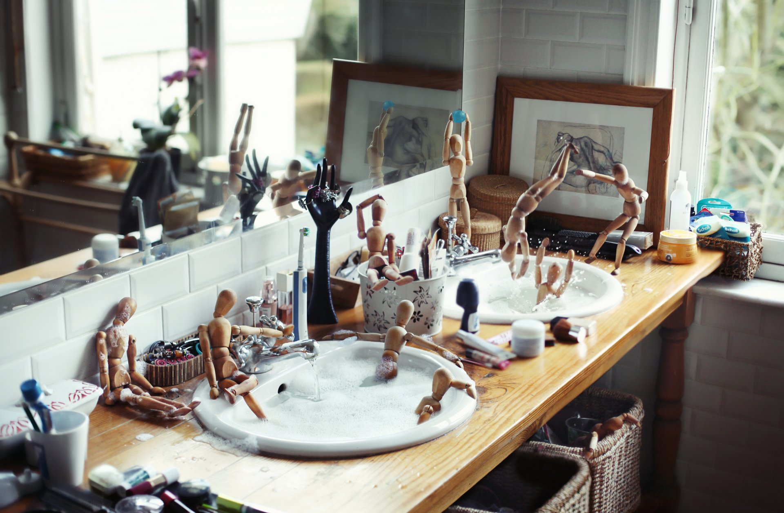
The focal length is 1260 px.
<question>Determine the distance from the woven basket on counter near (737,254) to the mannequin in soap foam near (397,341).
[A] 2.6 ft
[B] 8.0 ft
[C] 3.8 ft
[D] 5.5 ft</question>
<answer>C</answer>
<question>depth of the electric toothbrush
[A] 18.8 ft
[B] 12.4 ft
[C] 5.5 ft
[D] 8.2 ft</question>
<answer>D</answer>
<question>How much extra distance from the camera does the mannequin in soap foam near (397,341) have compared with the white mug near (60,448)?
[A] 3.0 ft
[B] 1.4 ft</question>
<answer>B</answer>
<question>camera to the spot at (717,38) distance pls
[A] 3.5 ft
[B] 10.7 ft
[C] 18.7 ft
[D] 6.2 ft</question>
<answer>B</answer>
<question>depth check: the woven basket on counter near (737,254) vs the jewelry on black hand stand, which is farther
[A] the woven basket on counter
[B] the jewelry on black hand stand</question>
<answer>A</answer>
